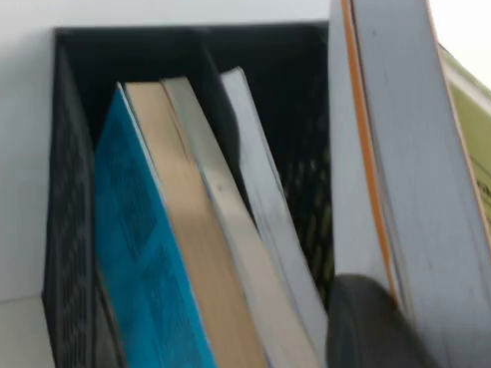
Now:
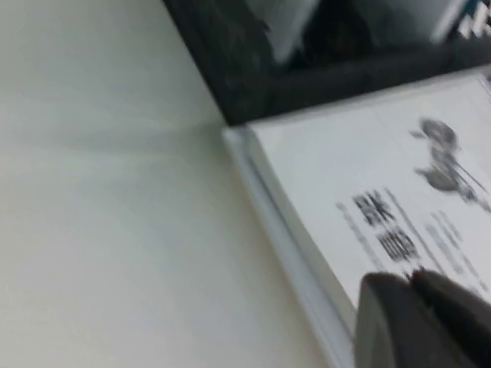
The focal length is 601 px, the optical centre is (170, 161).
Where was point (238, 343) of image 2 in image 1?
out of view
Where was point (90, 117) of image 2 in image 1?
out of view
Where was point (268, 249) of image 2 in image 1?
out of view
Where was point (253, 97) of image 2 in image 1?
out of view
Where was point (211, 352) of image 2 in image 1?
out of view
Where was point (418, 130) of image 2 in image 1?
out of view
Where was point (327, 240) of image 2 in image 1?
out of view
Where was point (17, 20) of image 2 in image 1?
out of view
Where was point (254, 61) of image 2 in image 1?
out of view
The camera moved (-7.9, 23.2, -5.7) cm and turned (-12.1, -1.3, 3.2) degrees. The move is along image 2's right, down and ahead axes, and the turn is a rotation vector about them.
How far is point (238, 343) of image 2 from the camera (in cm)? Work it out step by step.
Match in image 1: out of view, so can't triangulate
Depth ≈ 41.4 cm
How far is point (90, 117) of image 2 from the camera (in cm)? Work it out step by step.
Match in image 1: out of view, so can't triangulate
Depth ≈ 50.6 cm
